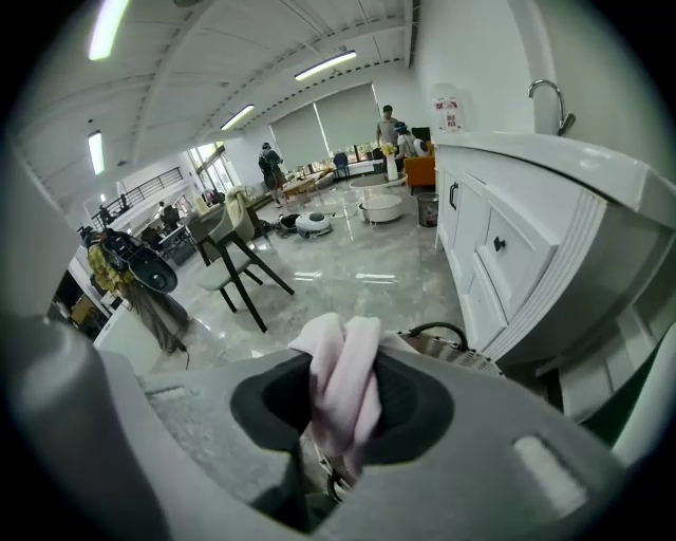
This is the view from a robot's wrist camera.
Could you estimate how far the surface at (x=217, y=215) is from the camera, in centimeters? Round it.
The surface at (x=217, y=215) sits about 160 centimeters away.
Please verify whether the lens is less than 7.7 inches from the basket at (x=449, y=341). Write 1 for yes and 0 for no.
0
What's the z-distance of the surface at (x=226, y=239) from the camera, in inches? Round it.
Its depth is about 28 inches.
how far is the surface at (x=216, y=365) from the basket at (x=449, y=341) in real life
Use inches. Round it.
Around 52 inches, point to point.
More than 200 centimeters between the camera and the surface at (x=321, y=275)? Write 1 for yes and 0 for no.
0
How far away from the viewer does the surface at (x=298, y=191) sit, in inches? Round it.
Its depth is about 118 inches.
